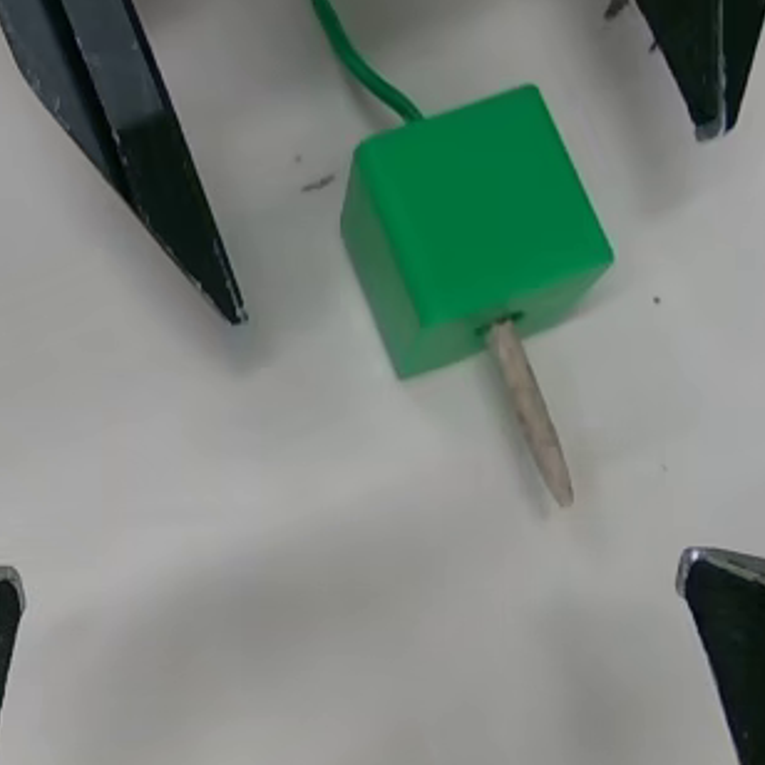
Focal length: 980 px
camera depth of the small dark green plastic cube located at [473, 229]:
13.5 cm
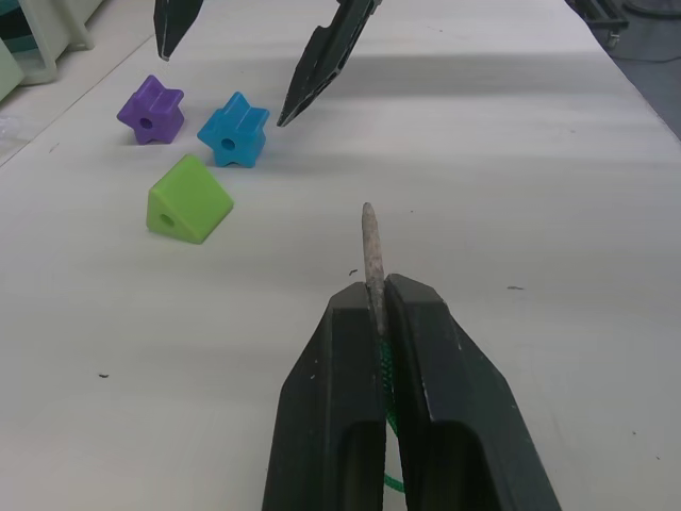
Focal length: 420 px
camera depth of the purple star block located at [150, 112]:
24.7 cm
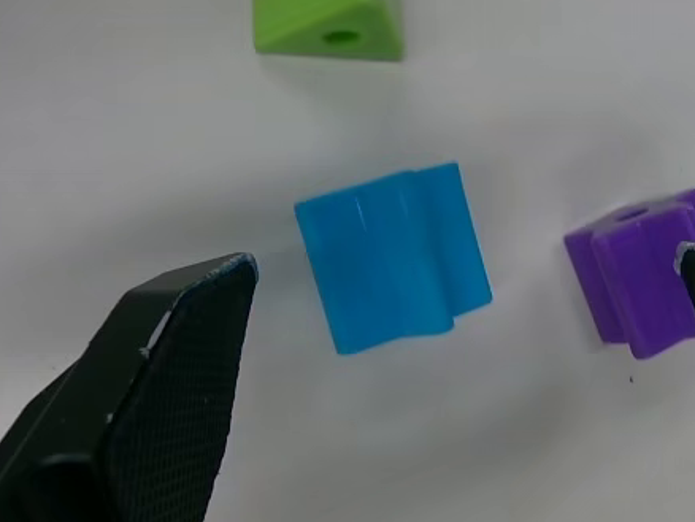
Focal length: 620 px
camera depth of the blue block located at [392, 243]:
11.2 cm
